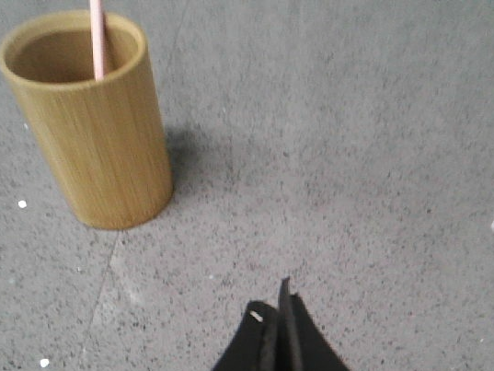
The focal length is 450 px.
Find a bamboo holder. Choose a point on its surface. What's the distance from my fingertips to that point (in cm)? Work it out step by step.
Where the fingertips would meet: at (279, 334), depth ≈ 11.7 cm
Bamboo holder: at (97, 129), depth ≈ 26.3 cm
Ahead = object depth − fingertip depth = 26.3 − 11.7 = 14.6 cm
Right of the fingertips ≈ -10.1 cm
Down from the fingertips ≈ -7.9 cm
Straight-line distance = √(ahead² + right² + down²) = √(14.6² + (-10.1)² + (-7.9)²) = 19.4 cm
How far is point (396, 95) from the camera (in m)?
0.450
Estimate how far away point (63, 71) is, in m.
0.303
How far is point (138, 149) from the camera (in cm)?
29.3
